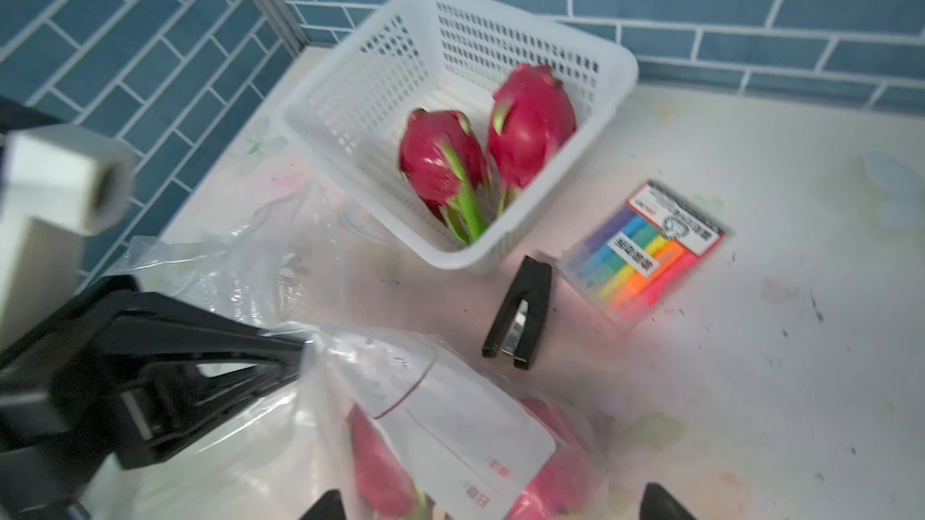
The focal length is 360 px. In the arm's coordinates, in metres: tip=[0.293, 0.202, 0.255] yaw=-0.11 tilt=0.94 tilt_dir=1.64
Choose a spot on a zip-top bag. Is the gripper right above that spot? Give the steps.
Zip-top bag: pixel (464, 435)
Spot straight below the gripper: (540, 493)
Offset right in the image: about -0.032 m
Offset up in the image: about 0.025 m
Image right, in the arm's axes = (cos(yaw), sin(yaw)) = (cos(-0.11), sin(-0.11)) = (0.994, -0.110)
Image up, in the arm's axes = (-sin(yaw), cos(yaw)) = (0.110, 0.994)
Move = offset right * image right + offset up * image up = -0.032 * (0.994, -0.110) + 0.025 * (0.110, 0.994) = (-0.029, 0.028) m
Target = tip + move = (0.293, 0.202) + (-0.029, 0.028) = (0.264, 0.230) m
Distance to move = sqrt((-0.029)^2 + 0.028^2) = 0.040 m
Lined up (within 0.02 m)? 0.040 >= 0.02, so no
